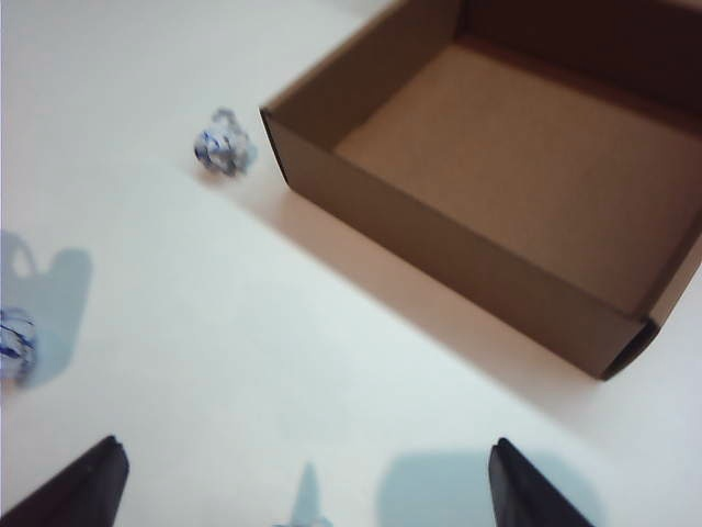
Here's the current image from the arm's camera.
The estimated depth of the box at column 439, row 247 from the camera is 231 mm.
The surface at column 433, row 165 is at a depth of 304 mm.
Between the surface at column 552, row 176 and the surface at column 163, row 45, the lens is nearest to the surface at column 552, row 176.
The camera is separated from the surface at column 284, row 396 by 239 mm.
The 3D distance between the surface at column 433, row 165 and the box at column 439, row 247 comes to 91 mm.
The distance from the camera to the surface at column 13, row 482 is 233 mm.
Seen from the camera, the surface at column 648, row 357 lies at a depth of 227 mm.
